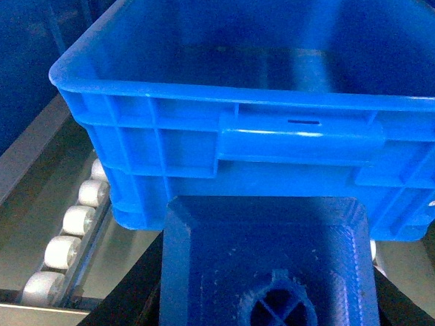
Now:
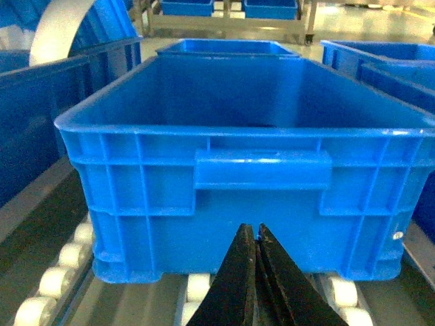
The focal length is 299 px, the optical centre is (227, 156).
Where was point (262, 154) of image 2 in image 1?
[300, 124]
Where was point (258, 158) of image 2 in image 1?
[295, 131]
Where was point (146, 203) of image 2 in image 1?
[163, 165]
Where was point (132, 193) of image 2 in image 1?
[147, 153]
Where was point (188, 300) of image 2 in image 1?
hidden
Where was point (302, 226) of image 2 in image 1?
[333, 192]
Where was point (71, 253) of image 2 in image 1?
[90, 191]
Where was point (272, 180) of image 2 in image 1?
[309, 154]
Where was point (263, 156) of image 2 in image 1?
[302, 128]
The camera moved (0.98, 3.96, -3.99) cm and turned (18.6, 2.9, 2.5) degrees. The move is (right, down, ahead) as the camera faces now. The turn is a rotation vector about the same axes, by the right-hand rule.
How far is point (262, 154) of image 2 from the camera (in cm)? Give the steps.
Match in image 1: (300, 124)
Lens distortion: small
With the camera's turn undone = (300, 124) rotated by (-18.6, -2.9, -2.5) degrees = (286, 219)
Shift in y = 219 − 154 = 65 px
Pixels from centre = 219 − 156 = 63 px
Depth = (focal length × move down − pixels from centre × move ahead) ÷ shift = (299 × 3.96 − 63 × (-3.99)) ÷ 65 = (1184.04 − (-251.37)) ÷ 65 = 1435.41 ÷ 65 = 22.1 cm
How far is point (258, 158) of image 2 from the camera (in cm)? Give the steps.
Match in image 1: (295, 131)
Lens distortion: small
With the camera's turn undone = (295, 131) rotated by (-18.6, -2.9, -2.5) degrees = (282, 227)
Shift in y = 227 − 158 = 69 px
Pixels from centre = 227 − 156 = 71 px
Depth = (focal length × move down − pixels from centre × move ahead) ÷ shift = (299 × 3.96 − 71 × (-3.99)) ÷ 69 = (1184.04 − (-283.29)) ÷ 69 = 1467.33 ÷ 69 = 21.3 cm
